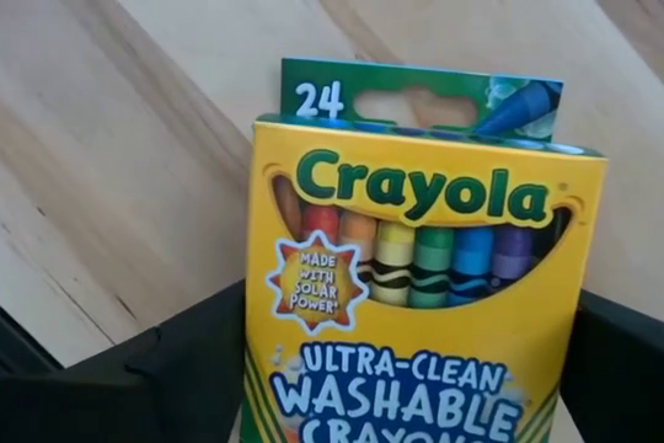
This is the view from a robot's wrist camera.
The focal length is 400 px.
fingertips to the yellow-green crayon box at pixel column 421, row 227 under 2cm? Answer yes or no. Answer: No
